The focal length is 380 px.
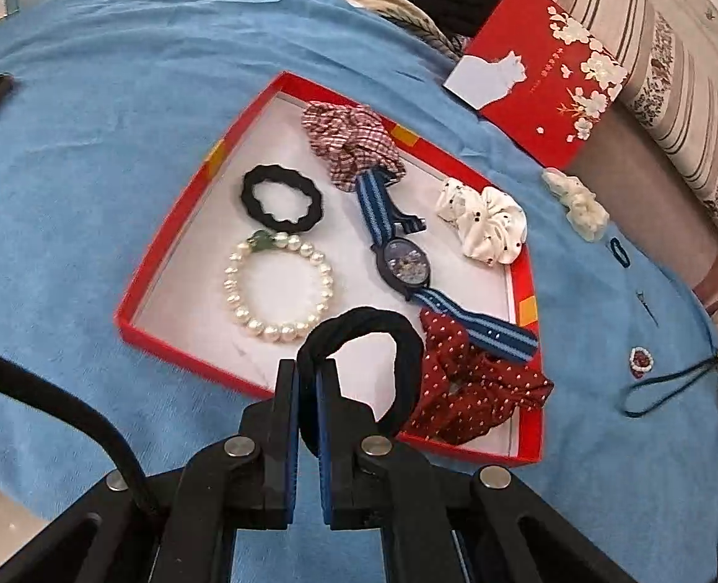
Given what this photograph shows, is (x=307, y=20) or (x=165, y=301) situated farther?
(x=307, y=20)

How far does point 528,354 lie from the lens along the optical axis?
190 millimetres

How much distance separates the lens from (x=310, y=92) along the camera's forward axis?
0.303m

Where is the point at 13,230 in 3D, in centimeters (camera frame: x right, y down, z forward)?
(-20.2, -3.4, 15.3)

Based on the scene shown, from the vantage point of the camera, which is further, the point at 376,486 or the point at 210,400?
the point at 210,400

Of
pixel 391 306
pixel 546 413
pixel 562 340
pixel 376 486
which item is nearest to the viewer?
pixel 376 486

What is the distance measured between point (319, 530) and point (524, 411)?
0.164m

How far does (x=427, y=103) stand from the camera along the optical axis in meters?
0.439

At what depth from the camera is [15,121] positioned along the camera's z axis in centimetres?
17.7

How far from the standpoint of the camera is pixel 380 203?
0.851ft

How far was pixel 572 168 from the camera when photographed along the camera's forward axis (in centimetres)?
60.5

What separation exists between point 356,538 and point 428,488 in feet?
0.453

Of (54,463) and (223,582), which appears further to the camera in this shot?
(54,463)

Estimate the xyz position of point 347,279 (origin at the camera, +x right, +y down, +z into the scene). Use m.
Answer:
(-0.007, -0.008, 0.241)

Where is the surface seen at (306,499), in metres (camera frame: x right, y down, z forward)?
(-0.023, 0.105, 0.170)

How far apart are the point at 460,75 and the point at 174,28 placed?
0.393 meters

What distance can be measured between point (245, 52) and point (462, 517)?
1.378 ft

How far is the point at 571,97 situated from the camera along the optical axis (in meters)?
0.462

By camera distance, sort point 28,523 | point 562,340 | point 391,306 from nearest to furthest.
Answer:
point 28,523
point 391,306
point 562,340

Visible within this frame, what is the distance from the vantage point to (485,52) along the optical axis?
454 mm

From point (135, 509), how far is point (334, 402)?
0.056 m

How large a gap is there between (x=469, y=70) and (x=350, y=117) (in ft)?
1.009

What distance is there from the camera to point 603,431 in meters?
0.308
